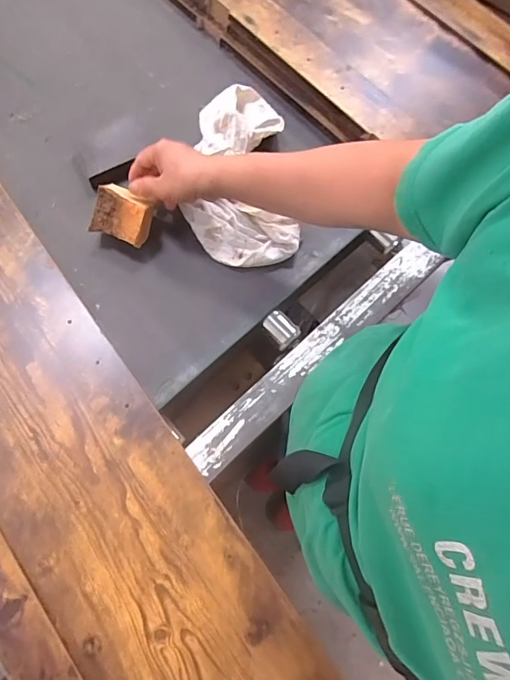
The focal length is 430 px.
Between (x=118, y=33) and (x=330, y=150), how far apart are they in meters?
0.448

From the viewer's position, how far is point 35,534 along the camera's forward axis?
1.435ft

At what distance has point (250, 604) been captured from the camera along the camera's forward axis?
44.7cm

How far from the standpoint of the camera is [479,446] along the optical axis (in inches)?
8.36

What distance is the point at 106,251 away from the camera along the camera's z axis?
1.805 ft

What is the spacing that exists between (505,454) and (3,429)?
0.483 meters

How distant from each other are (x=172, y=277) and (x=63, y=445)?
0.803 ft

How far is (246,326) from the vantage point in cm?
54.5

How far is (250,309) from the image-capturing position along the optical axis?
55.0 centimetres

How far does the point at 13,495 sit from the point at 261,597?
291 mm

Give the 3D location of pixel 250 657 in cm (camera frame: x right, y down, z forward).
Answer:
(-1.2, 32.5, 43.7)

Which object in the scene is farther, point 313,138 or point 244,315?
point 313,138

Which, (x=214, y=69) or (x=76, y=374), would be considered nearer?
(x=76, y=374)

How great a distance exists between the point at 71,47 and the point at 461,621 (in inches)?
31.04

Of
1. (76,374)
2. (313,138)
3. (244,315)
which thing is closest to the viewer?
(76,374)

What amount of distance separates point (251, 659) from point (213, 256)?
0.452 meters

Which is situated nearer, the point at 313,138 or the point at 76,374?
the point at 76,374

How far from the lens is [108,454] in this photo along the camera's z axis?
473 mm

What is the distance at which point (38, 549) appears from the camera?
1.426ft

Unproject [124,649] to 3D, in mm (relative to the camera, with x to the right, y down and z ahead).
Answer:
(-140, 320, 422)

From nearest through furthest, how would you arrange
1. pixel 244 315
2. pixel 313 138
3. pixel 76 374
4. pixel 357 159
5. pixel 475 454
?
pixel 475 454, pixel 357 159, pixel 76 374, pixel 244 315, pixel 313 138

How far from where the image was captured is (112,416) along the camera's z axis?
0.481m

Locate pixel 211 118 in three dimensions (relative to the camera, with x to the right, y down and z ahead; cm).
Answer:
(-6.4, -27.9, 54.8)
